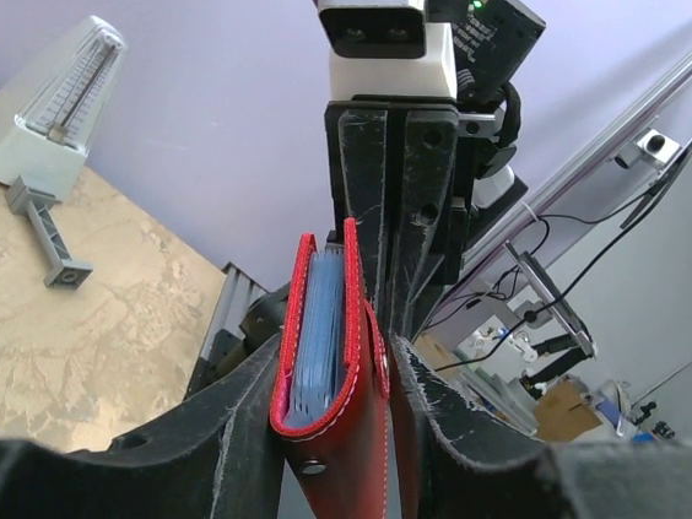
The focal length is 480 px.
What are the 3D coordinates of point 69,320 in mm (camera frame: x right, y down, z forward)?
(-265, 59, 465)

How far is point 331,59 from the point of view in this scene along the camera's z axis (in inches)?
8.73

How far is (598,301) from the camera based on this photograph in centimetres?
245.7

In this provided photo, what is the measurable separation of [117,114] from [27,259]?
0.990 feet

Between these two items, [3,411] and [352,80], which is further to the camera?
[3,411]

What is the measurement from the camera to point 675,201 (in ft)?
7.33

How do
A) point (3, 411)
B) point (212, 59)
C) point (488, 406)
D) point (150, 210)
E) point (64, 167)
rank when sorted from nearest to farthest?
point (3, 411) < point (64, 167) < point (212, 59) < point (150, 210) < point (488, 406)

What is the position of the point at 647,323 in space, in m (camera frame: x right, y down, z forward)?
(1.651, 0.349, 2.526)

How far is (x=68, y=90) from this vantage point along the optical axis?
0.53m

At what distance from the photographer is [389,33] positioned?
0.642 feet

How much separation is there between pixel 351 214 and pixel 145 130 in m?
0.60

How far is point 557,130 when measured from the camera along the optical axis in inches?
29.43

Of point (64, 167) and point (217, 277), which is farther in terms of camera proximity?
point (217, 277)

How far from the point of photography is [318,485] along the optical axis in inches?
4.83

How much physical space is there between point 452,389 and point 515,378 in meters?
1.58

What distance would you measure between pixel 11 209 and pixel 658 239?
2633mm

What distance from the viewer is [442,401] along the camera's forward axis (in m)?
0.09
